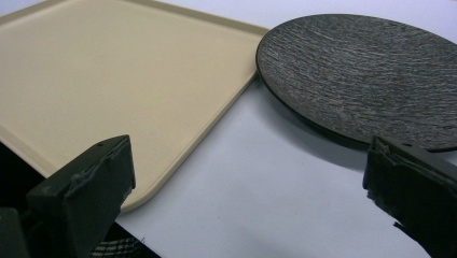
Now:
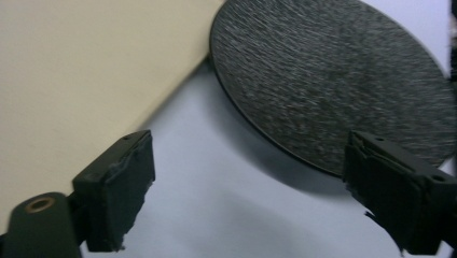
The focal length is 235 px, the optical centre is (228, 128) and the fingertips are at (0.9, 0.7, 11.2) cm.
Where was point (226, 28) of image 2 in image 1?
[269, 53]
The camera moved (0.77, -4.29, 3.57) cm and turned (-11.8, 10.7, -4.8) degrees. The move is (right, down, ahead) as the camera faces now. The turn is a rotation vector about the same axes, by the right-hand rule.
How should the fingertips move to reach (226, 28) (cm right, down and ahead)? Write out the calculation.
Match in image 1: (269, 53)
Lens distortion: small
Without the rotation = (269, 53) rotated by (11.8, -10.7, 4.8) degrees = (235, -1)
Disparity in y = -1 - 28 = -29 px
Pixels from centre = -1 - 128 = -129 px
Depth = (focal length * move down - pixels from centre * move ahead) / disparity = (235 * (-4.29) - (-129) * 3.57) / (-29) = (-1008.15 - (-460.53)) / (-29) = -547.62 / (-29) = 18.9 cm
Right of the camera = (x - centre x) * depth / focal length = (226 - 228) * 18.9 / 235 = -0.2 cm
Down from the camera = (y - centre y) * depth / focal length = (28 - 128) * 18.9 / 235 = -8.0 cm
From the fingertips = (right, down, depth) - fingertips = (-0.2, -8.0, 18.9) - (0.9, 0.7, 11.2) = (-1.1, -8.7, 7.7) cm
Between the fingers? no
